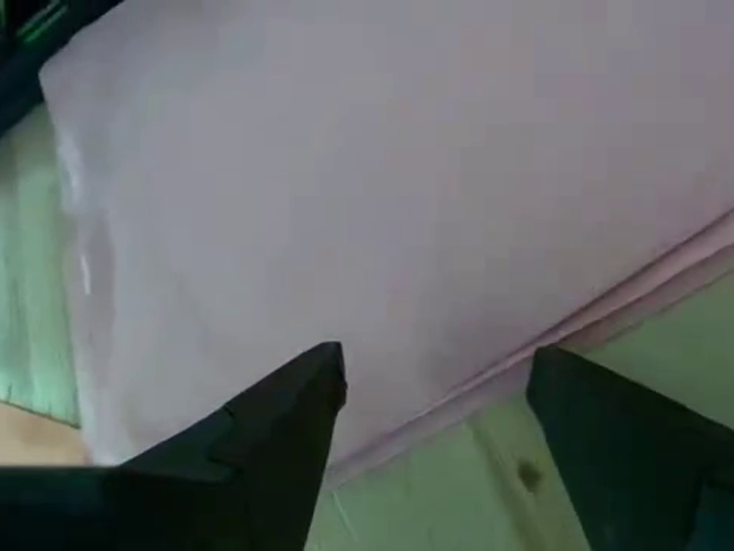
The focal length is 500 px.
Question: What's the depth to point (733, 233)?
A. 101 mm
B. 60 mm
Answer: A. 101 mm

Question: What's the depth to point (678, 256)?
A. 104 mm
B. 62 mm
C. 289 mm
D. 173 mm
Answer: A. 104 mm

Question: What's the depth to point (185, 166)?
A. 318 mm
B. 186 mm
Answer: B. 186 mm

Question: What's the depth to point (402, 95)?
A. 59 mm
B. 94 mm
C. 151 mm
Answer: C. 151 mm

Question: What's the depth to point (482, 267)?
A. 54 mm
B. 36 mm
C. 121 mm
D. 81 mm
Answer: C. 121 mm

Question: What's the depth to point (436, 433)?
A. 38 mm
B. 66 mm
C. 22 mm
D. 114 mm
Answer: D. 114 mm

